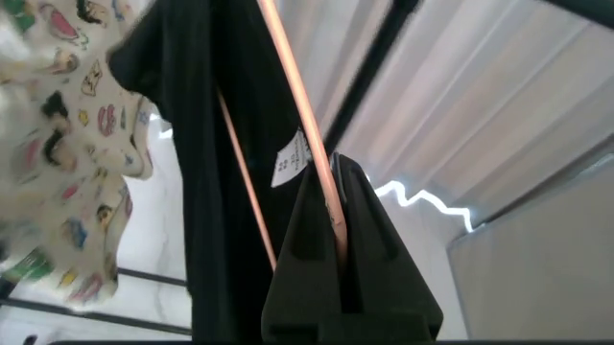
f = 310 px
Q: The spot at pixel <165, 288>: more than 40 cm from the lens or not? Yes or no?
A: Yes
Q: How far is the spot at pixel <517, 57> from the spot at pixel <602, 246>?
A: 67.1 cm
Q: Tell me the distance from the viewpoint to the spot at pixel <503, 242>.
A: 130.7 cm
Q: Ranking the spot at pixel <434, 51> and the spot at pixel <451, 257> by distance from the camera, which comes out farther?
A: The spot at pixel <451, 257>
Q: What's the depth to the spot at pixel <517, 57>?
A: 96.1 cm
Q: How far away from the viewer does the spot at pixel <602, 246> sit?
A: 98.8 cm
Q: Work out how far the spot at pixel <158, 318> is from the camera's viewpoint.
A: 102.2 cm
